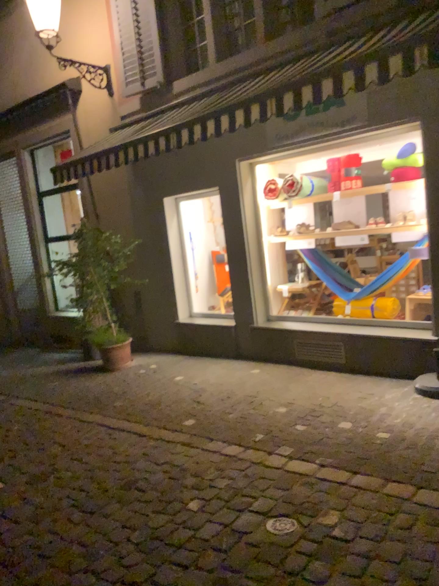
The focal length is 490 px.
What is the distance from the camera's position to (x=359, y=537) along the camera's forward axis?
2502 millimetres

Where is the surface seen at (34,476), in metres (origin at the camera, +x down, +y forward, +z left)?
(1.43, 3.71, 1.40)

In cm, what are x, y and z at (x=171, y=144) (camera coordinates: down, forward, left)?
(-139, 480, 46)

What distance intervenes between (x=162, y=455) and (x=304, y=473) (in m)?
1.14

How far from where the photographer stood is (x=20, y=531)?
9.68 ft

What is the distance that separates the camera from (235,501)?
117 inches

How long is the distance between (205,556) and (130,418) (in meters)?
2.29

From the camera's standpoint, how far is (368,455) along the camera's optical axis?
10.9 ft

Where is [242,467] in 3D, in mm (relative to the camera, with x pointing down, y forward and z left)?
(1252, 3408, -166)

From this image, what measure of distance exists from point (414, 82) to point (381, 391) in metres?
2.71

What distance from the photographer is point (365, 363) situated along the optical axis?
16.3ft

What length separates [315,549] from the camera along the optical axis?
2.46 metres

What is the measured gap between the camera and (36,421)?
16.2 ft

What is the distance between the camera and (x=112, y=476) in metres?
3.53

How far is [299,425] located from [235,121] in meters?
2.57

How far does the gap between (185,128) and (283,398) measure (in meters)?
2.69

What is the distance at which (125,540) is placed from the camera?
107 inches
